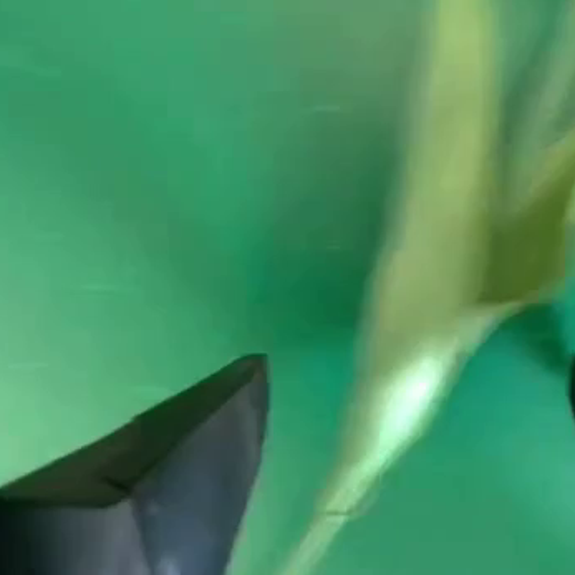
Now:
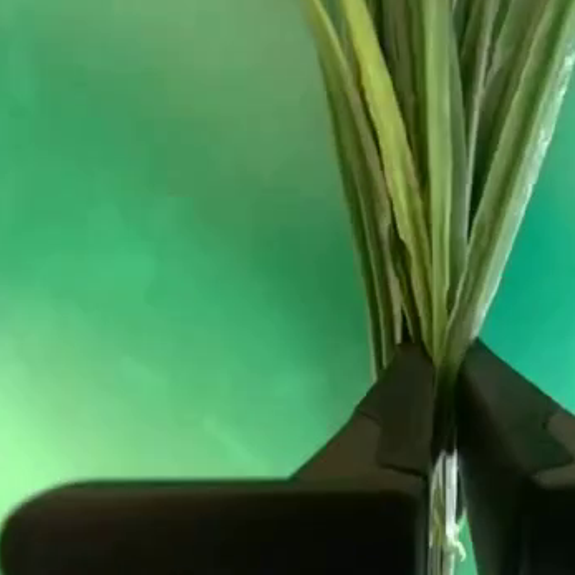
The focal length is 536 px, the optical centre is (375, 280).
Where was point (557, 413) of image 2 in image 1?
on the gripper
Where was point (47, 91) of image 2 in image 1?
out of view
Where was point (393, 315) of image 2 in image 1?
moved
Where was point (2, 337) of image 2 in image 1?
out of view
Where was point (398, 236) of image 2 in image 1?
moved
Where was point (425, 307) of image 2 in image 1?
moved
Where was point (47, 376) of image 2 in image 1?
out of view
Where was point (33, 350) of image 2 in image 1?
out of view
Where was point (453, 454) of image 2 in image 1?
on the gripper
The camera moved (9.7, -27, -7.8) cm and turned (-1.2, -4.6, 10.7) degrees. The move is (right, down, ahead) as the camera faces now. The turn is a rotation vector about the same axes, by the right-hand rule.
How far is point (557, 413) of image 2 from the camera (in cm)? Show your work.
Same point in image 1: it moves with the camera, so can't triangulate
Estimated depth ≈ 7.2 cm
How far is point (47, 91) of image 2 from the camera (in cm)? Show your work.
Same point in image 1: out of view, so can't triangulate
Estimated depth ≈ 12.0 cm
